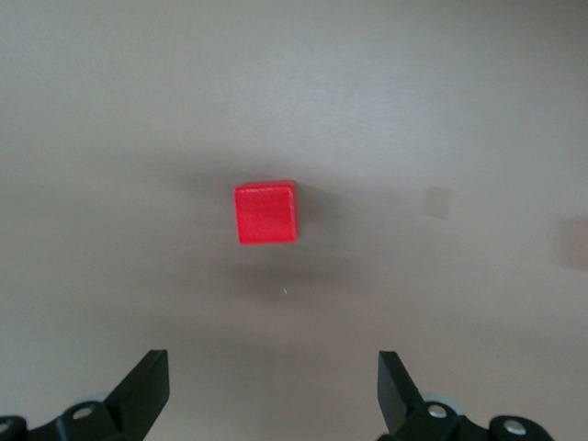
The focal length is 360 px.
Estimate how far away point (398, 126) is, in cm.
32.9
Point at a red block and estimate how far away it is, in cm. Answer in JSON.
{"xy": [264, 204], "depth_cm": 30.8}
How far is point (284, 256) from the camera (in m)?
0.364
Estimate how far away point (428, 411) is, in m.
0.105
